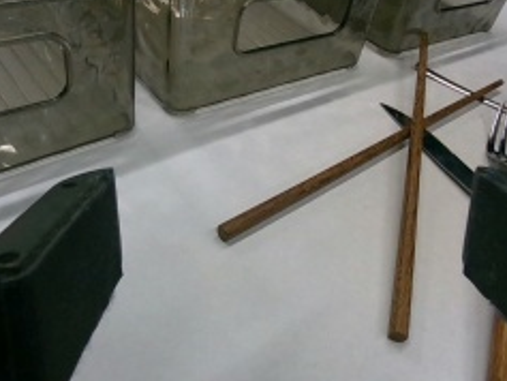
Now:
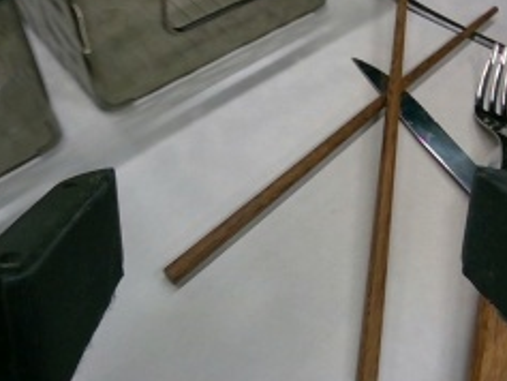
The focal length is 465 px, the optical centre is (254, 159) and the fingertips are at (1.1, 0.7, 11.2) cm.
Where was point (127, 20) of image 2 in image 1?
[207, 34]
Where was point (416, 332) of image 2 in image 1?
[442, 305]
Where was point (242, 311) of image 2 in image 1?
[285, 269]
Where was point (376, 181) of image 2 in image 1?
[403, 188]
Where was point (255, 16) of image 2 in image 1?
[300, 60]
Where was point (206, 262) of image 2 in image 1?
[254, 229]
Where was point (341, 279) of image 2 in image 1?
[373, 256]
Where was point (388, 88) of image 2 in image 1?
[411, 122]
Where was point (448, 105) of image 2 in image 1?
[463, 146]
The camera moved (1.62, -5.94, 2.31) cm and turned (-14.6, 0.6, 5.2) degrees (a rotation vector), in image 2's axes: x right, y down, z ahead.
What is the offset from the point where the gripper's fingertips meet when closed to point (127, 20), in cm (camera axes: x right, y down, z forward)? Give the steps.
Same point in image 1: (207, 34)
Lens distortion: small
With the camera's turn undone = (207, 34) rotated by (14.6, -0.6, -5.2) degrees = (178, -100)
Parallax in y = -100 - 20 = -120 px
Pixels from centre = -100 - 159 = -259 px
Depth = (focal length * move down - pixels from centre * move ahead) / parallax = (465 * (-5.94) - (-259) * 2.31) / (-120) = (-2762.1 - (-598.29)) / (-120) = -2163.81 / (-120) = 18.0 cm
Right of the camera = (x - centre x) * depth / focal length = (127 - 254) * 18.0 / 465 = -4.9 cm
Down from the camera = (y - centre y) * depth / focal length = (20 - 159) * 18.0 / 465 = -5.4 cm
From the fingertips = (right, down, depth) - fingertips = (-4.9, -5.4, 18.0) - (1.1, 0.7, 11.2) = (-6.0, -6.1, 6.8) cm
Would closing now pinch that exact spot? no
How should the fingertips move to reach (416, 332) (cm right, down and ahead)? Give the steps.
Same point in image 1: (442, 305)
Lens distortion: small
With the camera's turn undone = (442, 305) rotated by (14.6, -0.6, -5.2) degrees = (436, 165)
Parallax in y = 165 - 332 = -167 px
Pixels from centre = 165 - 159 = 6 px
Depth = (focal length * move down - pixels from centre * move ahead) / parallax = (465 * (-5.94) - 6 * 2.31) / (-167) = (-2762.1 - 13.86) / (-167) = -2775.96 / (-167) = 16.6 cm
Right of the camera = (x - centre x) * depth / focal length = (416 - 254) * 16.6 / 465 = 5.8 cm
Down from the camera = (y - centre y) * depth / focal length = (332 - 159) * 16.6 / 465 = 6.2 cm
From the fingertips = (right, down, depth) - fingertips = (5.8, 6.2, 16.6) - (1.1, 0.7, 11.2) = (4.7, 5.5, 5.4) cm
Would closing now pinch that exact spot? no
